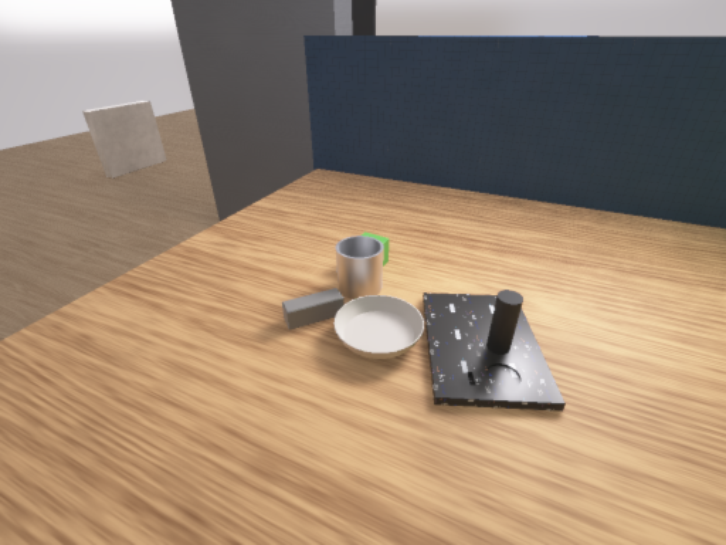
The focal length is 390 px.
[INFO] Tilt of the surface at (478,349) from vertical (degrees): 89
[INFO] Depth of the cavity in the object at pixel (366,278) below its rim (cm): 6
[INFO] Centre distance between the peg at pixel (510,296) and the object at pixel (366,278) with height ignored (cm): 21
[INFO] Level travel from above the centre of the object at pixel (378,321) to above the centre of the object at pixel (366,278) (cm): 11
